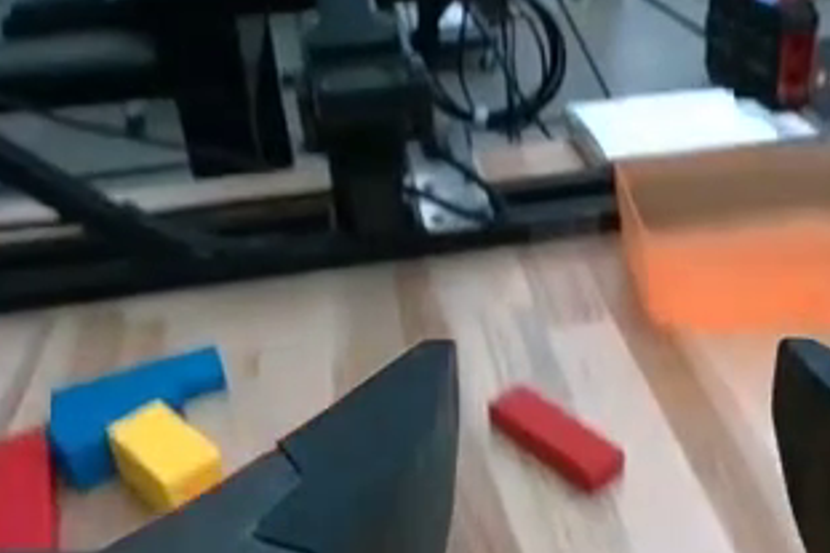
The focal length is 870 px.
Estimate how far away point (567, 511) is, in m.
0.412
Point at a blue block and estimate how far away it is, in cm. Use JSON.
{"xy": [89, 404], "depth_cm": 45.3}
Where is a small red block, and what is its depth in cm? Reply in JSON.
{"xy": [20, 516], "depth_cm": 39.7}
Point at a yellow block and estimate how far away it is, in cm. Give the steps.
Position in the image: (166, 455)
Opposite edges: (122, 479), (198, 433)
Span in the image = √((198 − 122)² + (479 − 433)²) = 89 px
Actual span ≈ 4.4 cm
Depth = focal length × actual span / span in the image = 870 × 4.4 / 89 = 43.0 cm
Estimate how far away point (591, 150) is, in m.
0.743
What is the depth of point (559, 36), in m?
1.427
